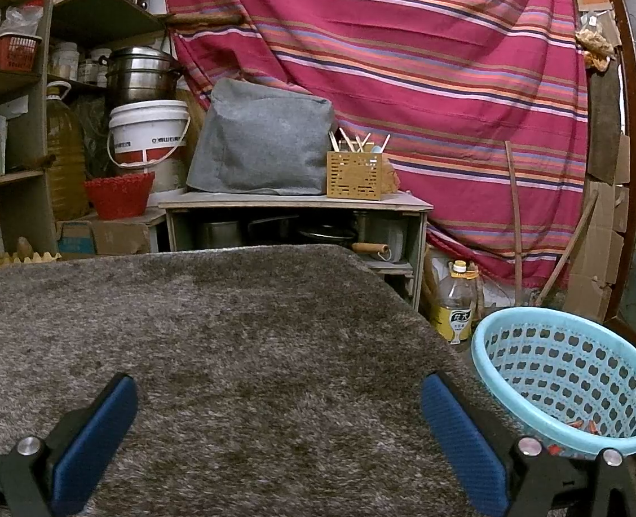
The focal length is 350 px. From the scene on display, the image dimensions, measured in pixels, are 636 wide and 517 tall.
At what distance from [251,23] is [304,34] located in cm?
21.5

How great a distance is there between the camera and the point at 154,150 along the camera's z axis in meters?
1.048

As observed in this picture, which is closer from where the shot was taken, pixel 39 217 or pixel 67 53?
pixel 39 217

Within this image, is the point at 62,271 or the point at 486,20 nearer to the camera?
the point at 62,271

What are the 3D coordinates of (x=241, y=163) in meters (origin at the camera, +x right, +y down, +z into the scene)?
(-0.233, -0.296, 1.026)

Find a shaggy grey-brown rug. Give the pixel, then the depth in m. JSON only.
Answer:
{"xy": [220, 352], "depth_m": 0.320}

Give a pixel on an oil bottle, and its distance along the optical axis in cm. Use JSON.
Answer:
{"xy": [456, 305], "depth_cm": 119.7}

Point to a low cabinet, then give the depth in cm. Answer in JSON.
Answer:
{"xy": [298, 204], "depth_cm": 92.9}

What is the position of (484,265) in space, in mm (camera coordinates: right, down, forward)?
(734, 26, 1407)

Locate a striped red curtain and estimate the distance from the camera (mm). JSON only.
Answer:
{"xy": [388, 43], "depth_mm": 1144}

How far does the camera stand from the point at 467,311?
1178mm

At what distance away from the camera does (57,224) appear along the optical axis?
32.79 inches

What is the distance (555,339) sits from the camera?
38.2cm

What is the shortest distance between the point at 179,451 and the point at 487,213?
1.450 metres

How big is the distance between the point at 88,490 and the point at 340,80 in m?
1.341

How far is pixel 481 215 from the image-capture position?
1.349m

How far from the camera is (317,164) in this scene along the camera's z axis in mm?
988

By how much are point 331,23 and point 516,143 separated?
909 millimetres

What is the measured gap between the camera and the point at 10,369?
0.791 feet

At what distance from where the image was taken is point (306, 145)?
973mm

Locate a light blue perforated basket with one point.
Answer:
(568, 380)

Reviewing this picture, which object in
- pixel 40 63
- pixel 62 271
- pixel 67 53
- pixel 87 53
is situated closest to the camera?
pixel 62 271
